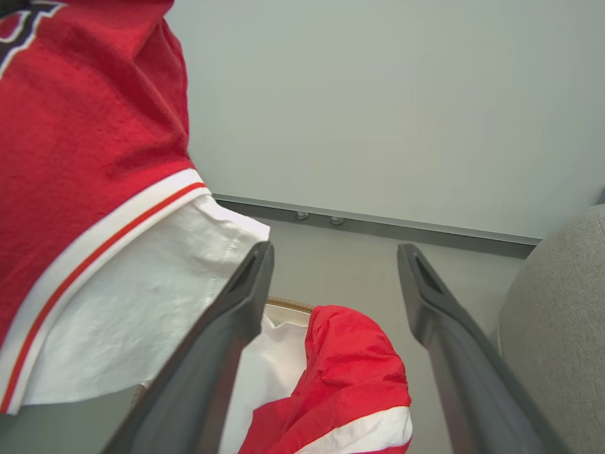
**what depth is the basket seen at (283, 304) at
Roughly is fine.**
48 centimeters

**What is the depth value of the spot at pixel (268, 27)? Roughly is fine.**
56 centimeters

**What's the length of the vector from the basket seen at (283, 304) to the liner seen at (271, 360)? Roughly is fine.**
10 centimeters

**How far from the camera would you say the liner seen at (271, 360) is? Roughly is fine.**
50 centimeters

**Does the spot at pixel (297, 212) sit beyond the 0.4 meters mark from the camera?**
yes

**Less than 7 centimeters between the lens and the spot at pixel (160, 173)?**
no

